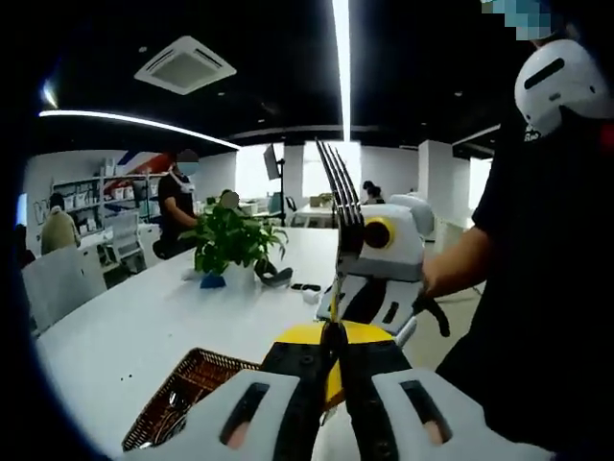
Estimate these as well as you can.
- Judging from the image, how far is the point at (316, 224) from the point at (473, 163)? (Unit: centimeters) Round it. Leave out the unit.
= 390
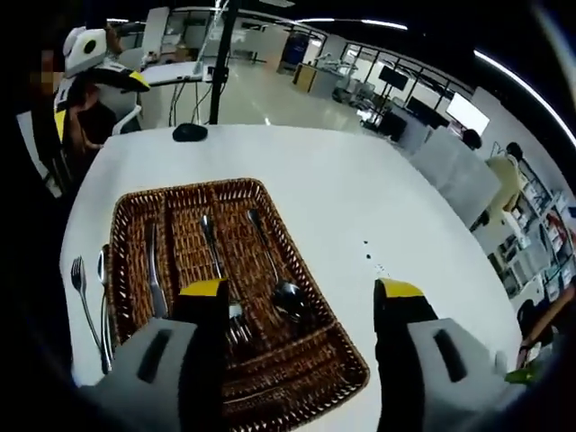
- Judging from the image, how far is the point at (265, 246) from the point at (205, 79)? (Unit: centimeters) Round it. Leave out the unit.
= 55
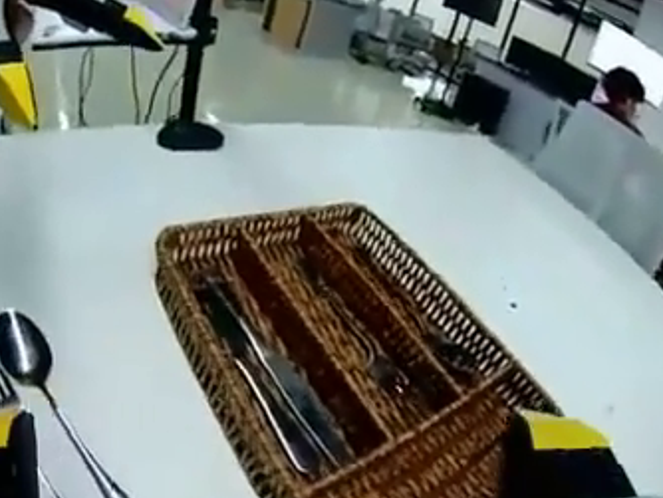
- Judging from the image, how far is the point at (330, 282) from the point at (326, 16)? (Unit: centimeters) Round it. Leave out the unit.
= 531
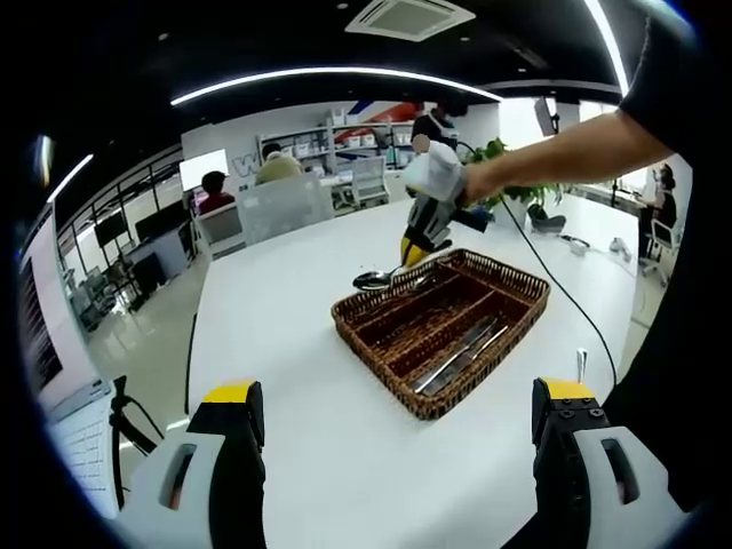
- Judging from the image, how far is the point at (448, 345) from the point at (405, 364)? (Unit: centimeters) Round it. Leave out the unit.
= 9
